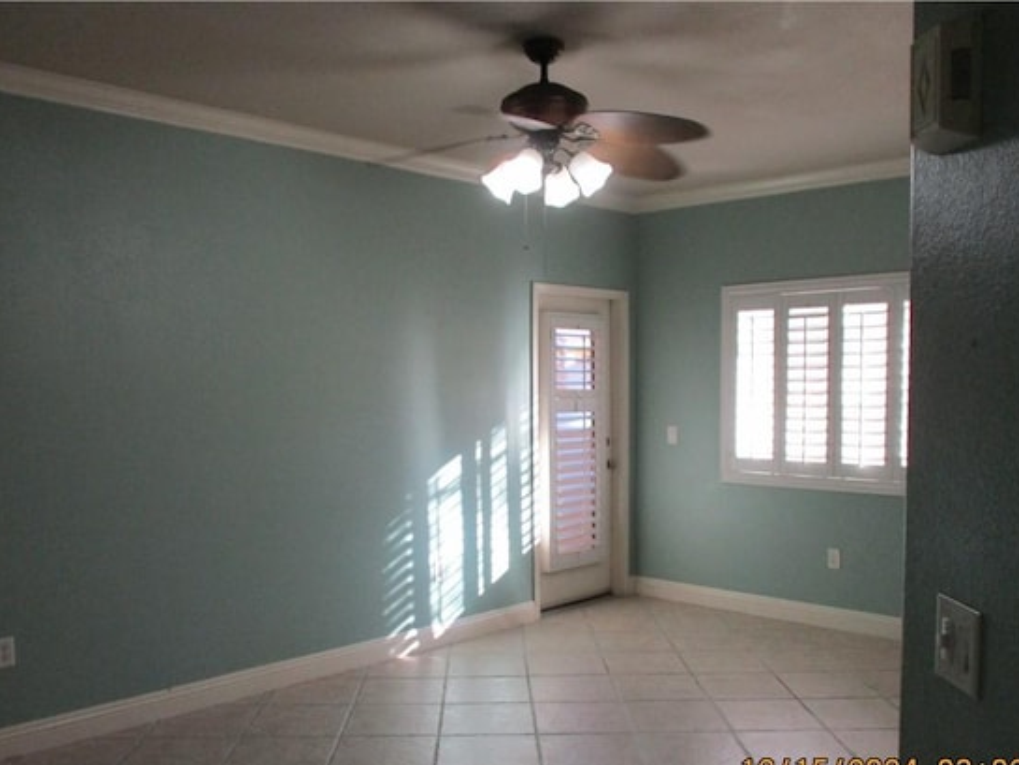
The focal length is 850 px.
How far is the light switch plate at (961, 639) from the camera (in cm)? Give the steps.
Edges: (939, 593), (975, 698)
Actual size ≈ 15.2 cm
Size in pixels = sqrt((975 - 939)^2 + (698 - 593)^2) = 111 px
Distance from the camera = focal length * actual size / size in pixels = 850 * 15.2 / 111 = 116.4 cm
